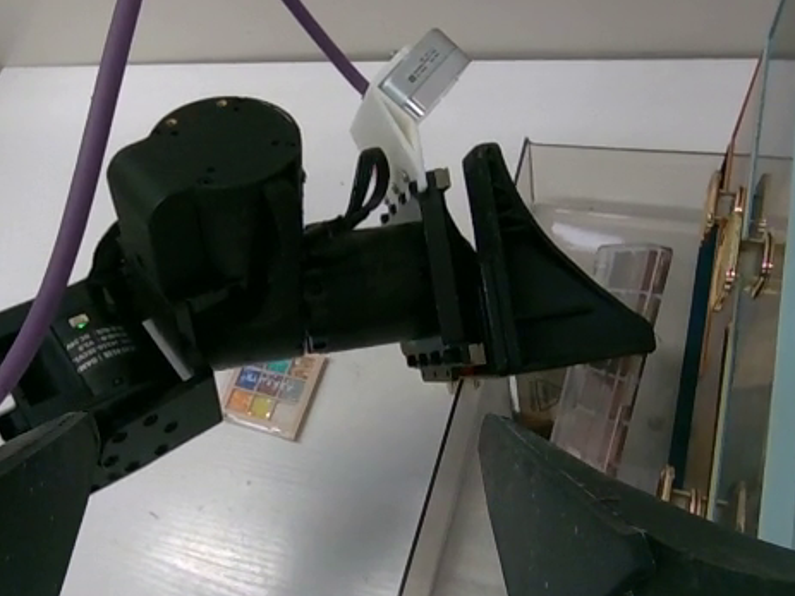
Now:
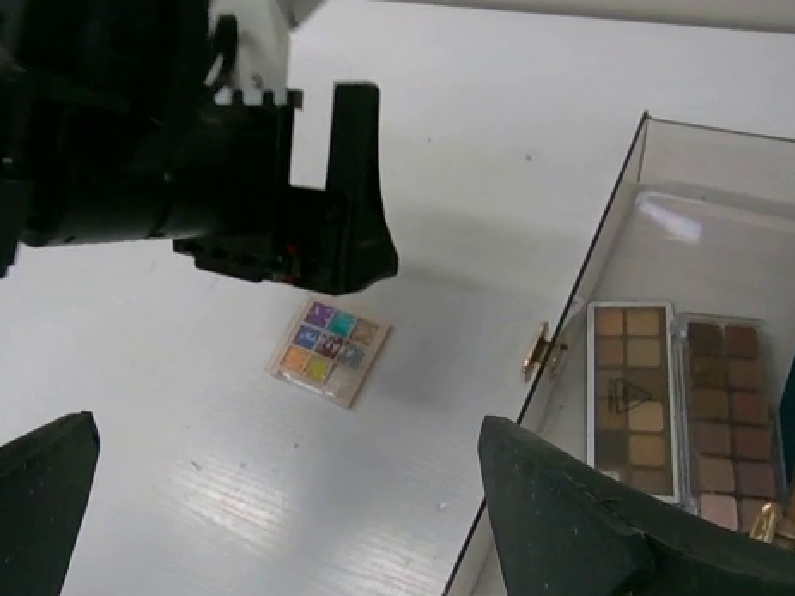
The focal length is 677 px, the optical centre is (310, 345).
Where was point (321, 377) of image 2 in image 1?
[266, 414]
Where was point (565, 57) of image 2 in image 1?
[456, 97]
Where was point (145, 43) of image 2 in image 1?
moved
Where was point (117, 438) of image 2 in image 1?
hidden
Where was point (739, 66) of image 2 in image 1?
[606, 91]
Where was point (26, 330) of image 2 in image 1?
out of view
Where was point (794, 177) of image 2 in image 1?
[665, 183]
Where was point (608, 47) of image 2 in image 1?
[492, 85]
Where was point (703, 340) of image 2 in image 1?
hidden
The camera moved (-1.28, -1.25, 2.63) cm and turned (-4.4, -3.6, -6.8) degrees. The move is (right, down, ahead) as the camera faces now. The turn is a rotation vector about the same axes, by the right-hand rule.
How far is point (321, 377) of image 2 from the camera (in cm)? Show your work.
Match in image 1: (266, 414)
Lens distortion: small
Without the rotation = (266, 414) rotated by (4.4, 3.6, 6.8) degrees = (304, 359)
Parallax in y = 359 − 377 = -18 px
Pixels from centre = 359 − 345 = 14 px
Depth = (focal length × move down − pixels from centre × move ahead) / parallax = (677 × (-1.25) − 14 × 2.63) / (-18) = (-846.25 − 36.82) / (-18) = -883.07 / (-18) = 49.1 cm
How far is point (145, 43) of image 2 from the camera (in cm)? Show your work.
Match in image 1: it moved, so can't triangulate
Depth ≈ 23.0 cm
